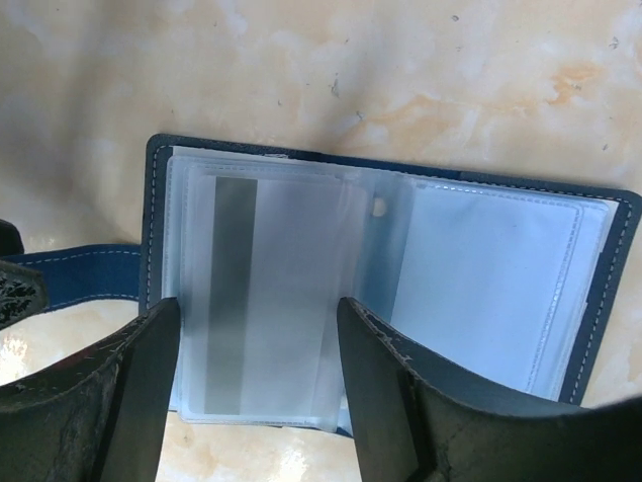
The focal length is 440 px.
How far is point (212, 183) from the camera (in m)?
0.14
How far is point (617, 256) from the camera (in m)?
0.14
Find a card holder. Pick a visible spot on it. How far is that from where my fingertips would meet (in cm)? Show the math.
Where the fingertips would meet: pixel (258, 306), depth ≈ 14.9 cm
Card holder: pixel (292, 232), depth ≈ 14.3 cm
Forward = object depth - fingertip depth = 14.3 - 14.9 = -0.6 cm
Right of the fingertips ≈ 1.1 cm
Down from the fingertips ≈ -2.5 cm
Total distance = sqrt(forward^2 + right^2 + down^2) = sqrt((-0.6)^2 + 1.1^2 + (-2.5)^2) = 2.8 cm
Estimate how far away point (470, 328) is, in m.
0.15
